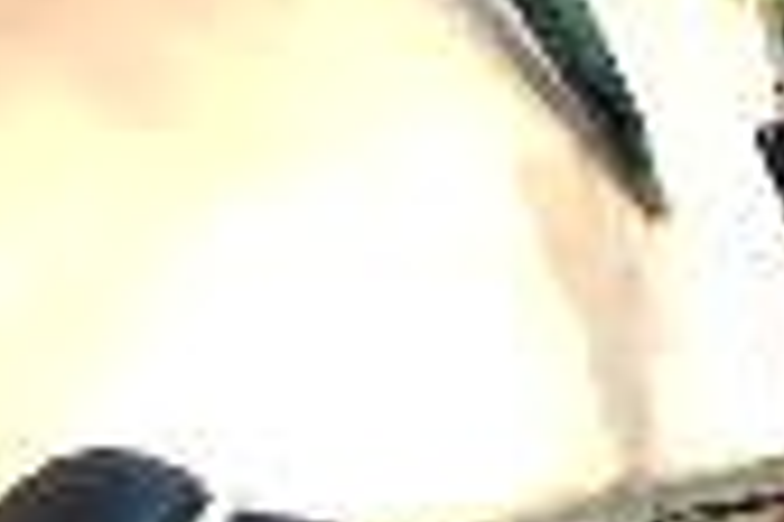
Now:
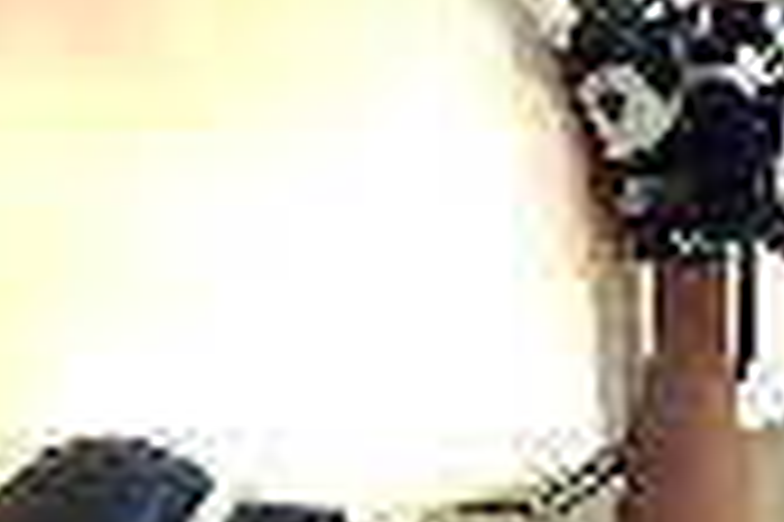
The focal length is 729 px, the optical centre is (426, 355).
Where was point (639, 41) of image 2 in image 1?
moved
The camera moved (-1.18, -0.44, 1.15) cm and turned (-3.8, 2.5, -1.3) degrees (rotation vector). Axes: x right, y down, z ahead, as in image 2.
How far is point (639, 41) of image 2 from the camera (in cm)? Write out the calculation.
Same point in image 1: it moved, so can't triangulate
Depth ≈ 32.4 cm
